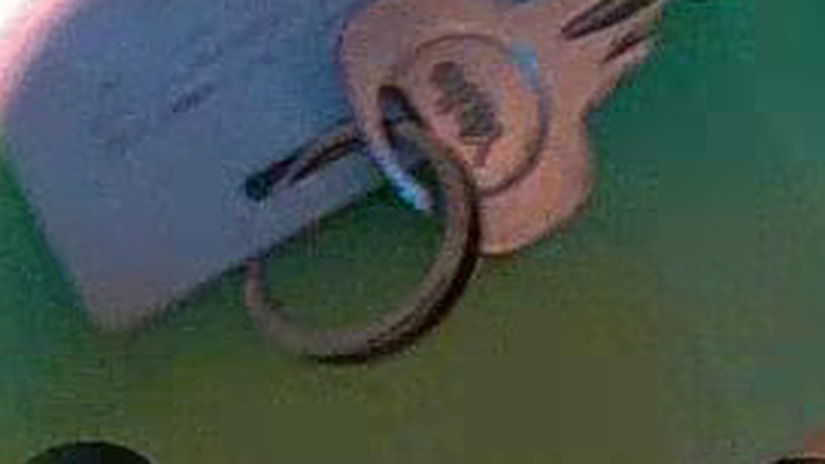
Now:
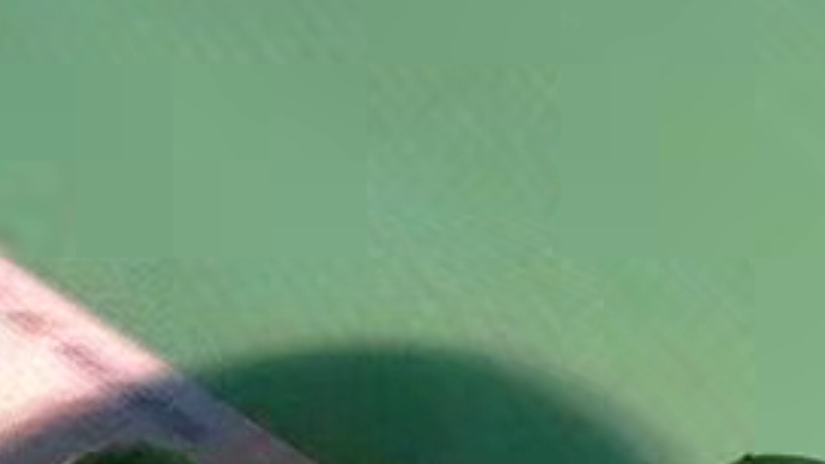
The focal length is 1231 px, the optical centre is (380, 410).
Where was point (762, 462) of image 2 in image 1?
on the gripper
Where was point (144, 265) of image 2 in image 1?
out of view
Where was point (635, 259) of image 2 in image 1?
out of view
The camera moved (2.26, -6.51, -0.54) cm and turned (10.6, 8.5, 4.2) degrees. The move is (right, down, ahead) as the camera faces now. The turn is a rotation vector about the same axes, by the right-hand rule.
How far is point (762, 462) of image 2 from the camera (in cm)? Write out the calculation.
Match in image 1: it moves with the camera, so can't triangulate
Depth: about 10.7 cm
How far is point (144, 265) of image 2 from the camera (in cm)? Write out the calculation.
Match in image 1: out of view, so can't triangulate
Depth: about 14.4 cm
